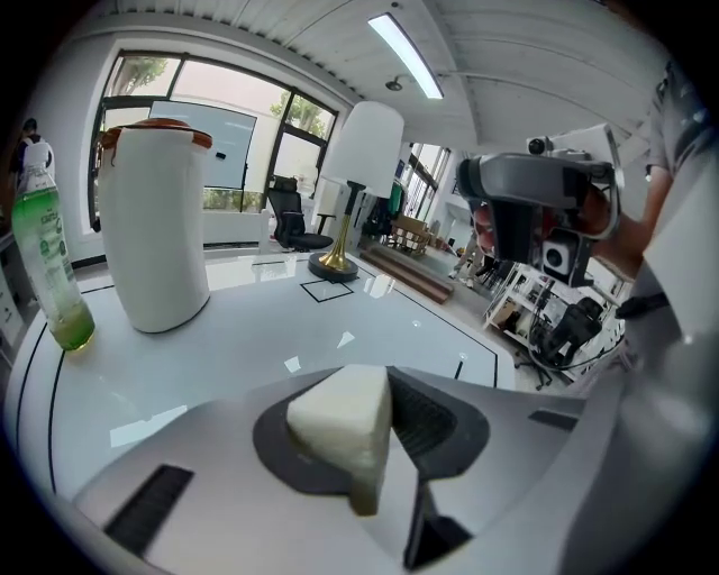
The camera sees point (x=285, y=193) at a depth of 1.89 m.
Between point (x=425, y=208) and point (x=422, y=252), the one more in the foreground is point (x=422, y=252).
The segment joining point (x=401, y=170) and point (x=422, y=252) has a length of 2.44 m.
From the viewpoint of this photo, point (x=498, y=302) is 2.30 m away.
Point (x=445, y=282) lies at roughly 2.90 m from the camera.
